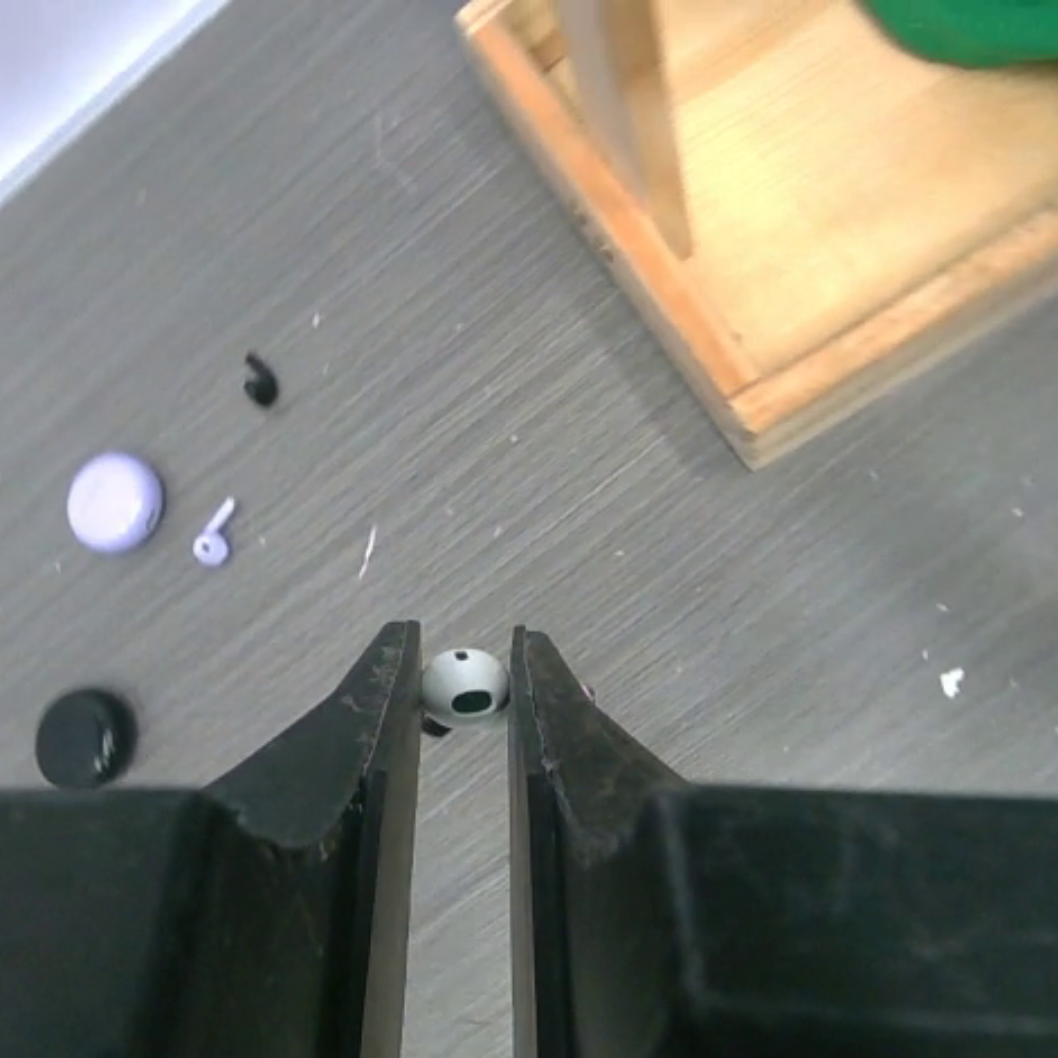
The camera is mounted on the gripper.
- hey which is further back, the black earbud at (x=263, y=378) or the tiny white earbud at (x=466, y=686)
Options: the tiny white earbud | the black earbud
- the black earbud
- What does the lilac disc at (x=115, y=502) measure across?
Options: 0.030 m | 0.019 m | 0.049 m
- 0.049 m
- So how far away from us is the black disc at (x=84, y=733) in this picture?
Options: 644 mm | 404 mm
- 404 mm
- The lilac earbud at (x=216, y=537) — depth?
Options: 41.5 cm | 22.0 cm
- 41.5 cm
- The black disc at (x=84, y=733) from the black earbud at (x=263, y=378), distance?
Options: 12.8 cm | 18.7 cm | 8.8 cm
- 18.7 cm
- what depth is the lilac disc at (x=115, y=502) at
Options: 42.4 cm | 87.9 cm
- 42.4 cm
